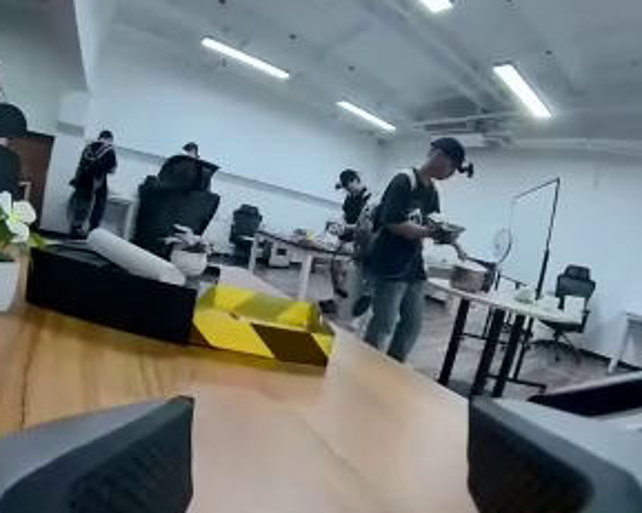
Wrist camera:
The camera is separated from the spot at 161,94 by 4.3 meters.
The distance between the lens and the spot at 96,25 is 2.7 meters.
The camera sees the spot at 574,41 at a depth of 2.8 meters.
Out of the spot at 574,125 and the spot at 149,212, the one further from the camera is the spot at 574,125.
From where the picture was taken, the spot at 281,127 is about 5.3 meters away.
The straight-line distance between the spot at 281,127 and the spot at 574,41 is 4.4 meters.
